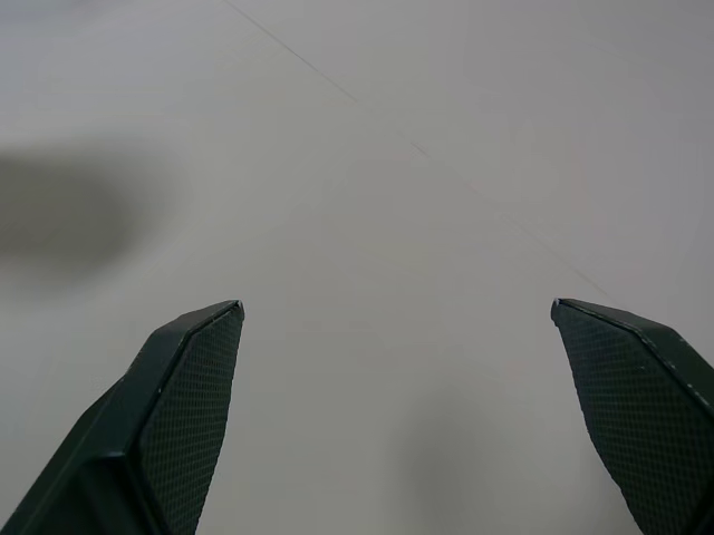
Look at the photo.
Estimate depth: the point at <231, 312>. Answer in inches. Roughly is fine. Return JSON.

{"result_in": 4}

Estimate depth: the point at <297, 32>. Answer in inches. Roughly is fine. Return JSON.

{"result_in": 11}

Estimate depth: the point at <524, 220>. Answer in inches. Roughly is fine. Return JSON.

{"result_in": 9}

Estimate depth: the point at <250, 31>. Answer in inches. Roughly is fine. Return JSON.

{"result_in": 11}

